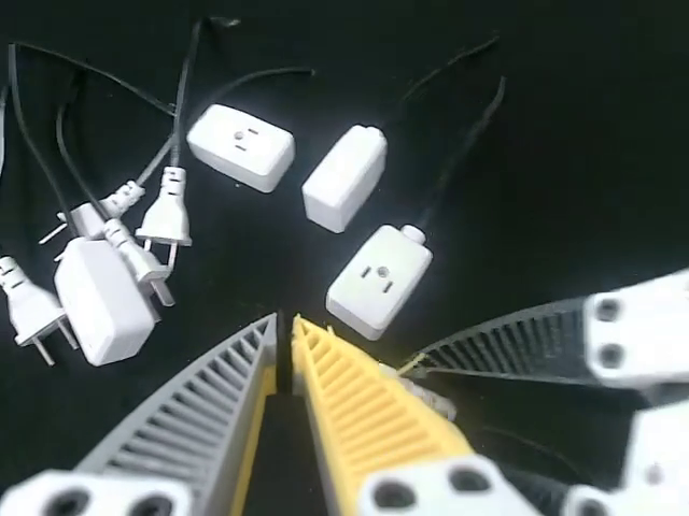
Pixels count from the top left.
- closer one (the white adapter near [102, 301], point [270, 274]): white adapter near [102, 301]
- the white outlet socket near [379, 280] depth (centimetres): 21.7
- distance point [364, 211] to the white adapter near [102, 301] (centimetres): 12.8
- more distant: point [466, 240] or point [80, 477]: point [466, 240]
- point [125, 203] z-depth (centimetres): 24.0
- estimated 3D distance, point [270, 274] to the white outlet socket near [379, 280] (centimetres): 5.4
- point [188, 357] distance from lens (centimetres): 21.9
